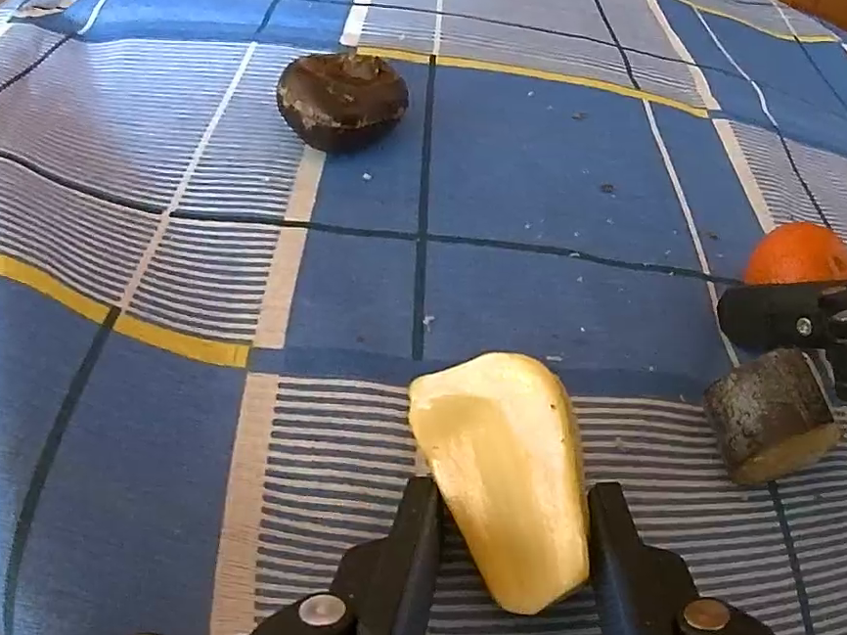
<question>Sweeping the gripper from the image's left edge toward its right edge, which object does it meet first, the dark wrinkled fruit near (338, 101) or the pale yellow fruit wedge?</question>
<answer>the dark wrinkled fruit</answer>
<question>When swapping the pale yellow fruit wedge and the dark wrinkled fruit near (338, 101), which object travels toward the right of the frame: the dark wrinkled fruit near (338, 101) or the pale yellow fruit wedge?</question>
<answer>the dark wrinkled fruit</answer>
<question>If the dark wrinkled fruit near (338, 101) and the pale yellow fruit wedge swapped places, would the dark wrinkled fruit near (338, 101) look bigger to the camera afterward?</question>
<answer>yes</answer>
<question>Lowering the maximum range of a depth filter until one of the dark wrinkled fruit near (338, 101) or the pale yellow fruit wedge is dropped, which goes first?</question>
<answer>the dark wrinkled fruit</answer>
